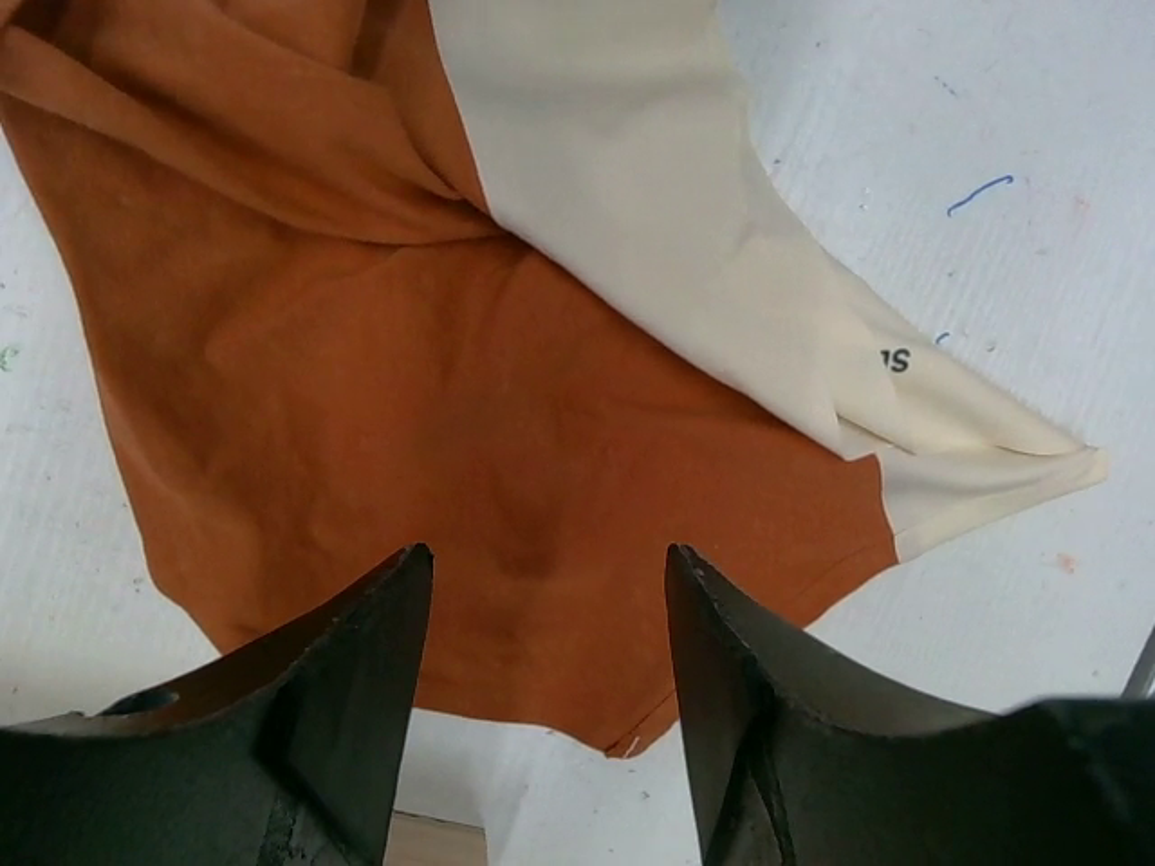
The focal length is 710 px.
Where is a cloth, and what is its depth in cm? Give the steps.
Location: (452, 275)
Opposite edges: (96, 377), (977, 377)
Span in pixels = 977 − 96 = 881 px
Physical span ≈ 25.1 cm
Depth = focal length × physical span / span in pixels = 710 × 25.1 / 881 = 20.2 cm
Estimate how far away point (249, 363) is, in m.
0.186
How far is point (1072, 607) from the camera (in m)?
0.245
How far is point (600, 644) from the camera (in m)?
0.216
